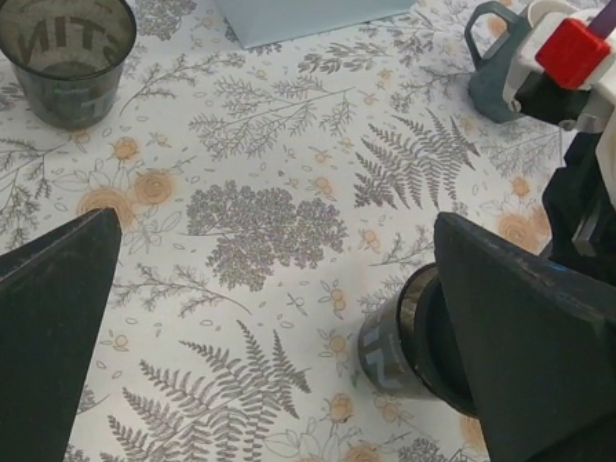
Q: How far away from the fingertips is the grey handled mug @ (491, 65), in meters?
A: About 0.44 metres straight-line.
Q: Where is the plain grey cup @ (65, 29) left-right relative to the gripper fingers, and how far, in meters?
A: Maybe 0.16 metres left.
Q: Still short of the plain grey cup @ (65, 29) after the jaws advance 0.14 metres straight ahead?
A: yes
